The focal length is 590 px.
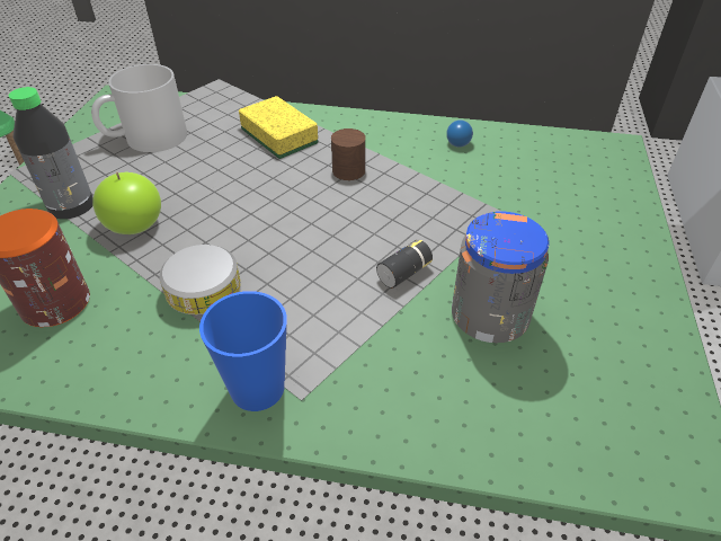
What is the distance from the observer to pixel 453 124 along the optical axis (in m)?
0.88

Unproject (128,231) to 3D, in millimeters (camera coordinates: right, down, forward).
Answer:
(-283, -48, 726)

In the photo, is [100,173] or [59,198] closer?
[59,198]

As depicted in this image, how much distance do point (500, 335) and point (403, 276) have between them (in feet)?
0.42

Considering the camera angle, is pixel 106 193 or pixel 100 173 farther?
pixel 100 173

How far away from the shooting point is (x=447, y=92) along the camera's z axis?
1.17 m

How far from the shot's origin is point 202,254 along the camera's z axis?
674mm

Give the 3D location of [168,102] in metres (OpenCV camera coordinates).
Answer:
(-0.277, -0.243, 0.855)

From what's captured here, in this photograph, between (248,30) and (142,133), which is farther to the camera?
(248,30)

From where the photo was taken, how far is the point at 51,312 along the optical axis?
627 millimetres

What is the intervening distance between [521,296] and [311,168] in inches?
15.93

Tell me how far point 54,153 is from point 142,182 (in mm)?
108

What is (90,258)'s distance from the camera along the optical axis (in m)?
0.72

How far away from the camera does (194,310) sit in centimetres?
64.4

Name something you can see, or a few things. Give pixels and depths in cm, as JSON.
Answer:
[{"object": "sponge", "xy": [278, 126], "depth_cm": 87.5}, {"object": "mug", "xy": [144, 111], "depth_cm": 84.3}, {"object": "ball", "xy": [460, 133], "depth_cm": 87.1}, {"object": "can", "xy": [35, 266], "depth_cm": 58.6}]

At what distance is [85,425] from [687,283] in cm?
179.1

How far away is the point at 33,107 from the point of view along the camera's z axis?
68.5 centimetres

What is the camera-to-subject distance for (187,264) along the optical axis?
66.2cm
